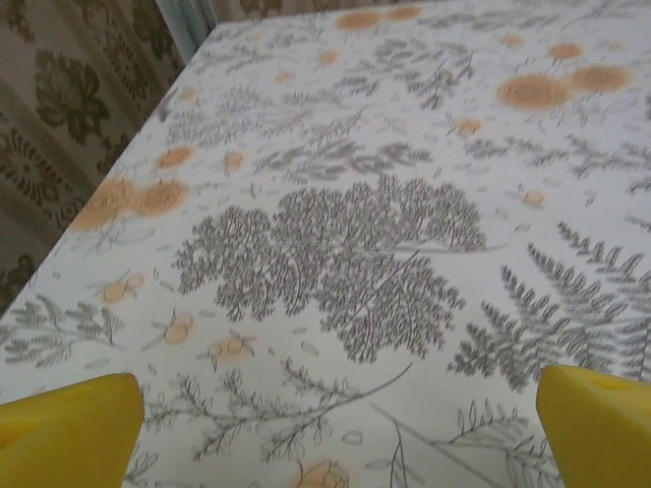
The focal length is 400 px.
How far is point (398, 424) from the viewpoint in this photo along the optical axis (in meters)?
0.141

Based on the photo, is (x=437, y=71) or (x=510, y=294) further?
(x=437, y=71)

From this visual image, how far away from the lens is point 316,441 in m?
0.141

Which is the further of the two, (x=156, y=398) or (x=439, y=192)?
(x=439, y=192)

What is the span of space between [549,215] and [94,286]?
231 mm

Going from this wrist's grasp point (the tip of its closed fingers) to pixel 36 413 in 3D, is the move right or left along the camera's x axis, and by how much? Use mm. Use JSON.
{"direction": "left", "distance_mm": 57}

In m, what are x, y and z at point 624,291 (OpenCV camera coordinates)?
(0.119, 0.019, 0.158)

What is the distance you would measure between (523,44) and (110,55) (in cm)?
34.1

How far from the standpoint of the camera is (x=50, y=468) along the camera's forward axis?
0.067m

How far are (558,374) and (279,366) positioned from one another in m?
0.106

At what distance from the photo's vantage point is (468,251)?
0.596 ft

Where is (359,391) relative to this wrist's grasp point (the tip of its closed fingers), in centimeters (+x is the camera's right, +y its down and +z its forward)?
(1.0, 2.2, 5.7)

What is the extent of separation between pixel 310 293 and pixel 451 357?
0.217ft

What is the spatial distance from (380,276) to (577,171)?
117mm

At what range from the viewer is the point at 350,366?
15.7 centimetres

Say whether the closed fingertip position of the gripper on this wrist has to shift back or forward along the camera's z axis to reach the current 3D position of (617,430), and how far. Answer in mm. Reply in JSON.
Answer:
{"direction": "back", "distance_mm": 26}

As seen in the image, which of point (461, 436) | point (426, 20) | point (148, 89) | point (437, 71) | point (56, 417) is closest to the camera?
point (56, 417)

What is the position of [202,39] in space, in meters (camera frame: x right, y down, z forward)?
(-0.140, -0.229, 0.437)

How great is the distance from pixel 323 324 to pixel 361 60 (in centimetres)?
22.7

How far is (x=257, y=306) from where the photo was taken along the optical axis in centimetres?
18.1

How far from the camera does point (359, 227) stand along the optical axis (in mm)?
201

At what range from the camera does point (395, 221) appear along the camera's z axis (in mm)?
200

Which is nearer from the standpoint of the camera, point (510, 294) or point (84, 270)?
point (510, 294)

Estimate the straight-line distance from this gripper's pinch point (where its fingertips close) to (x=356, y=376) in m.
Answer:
0.063

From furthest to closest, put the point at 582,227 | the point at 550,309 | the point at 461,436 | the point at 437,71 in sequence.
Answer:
the point at 437,71 > the point at 582,227 > the point at 550,309 > the point at 461,436

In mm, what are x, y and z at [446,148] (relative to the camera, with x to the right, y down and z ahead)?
(67, -55, 227)

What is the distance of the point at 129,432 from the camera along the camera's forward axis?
0.091 meters
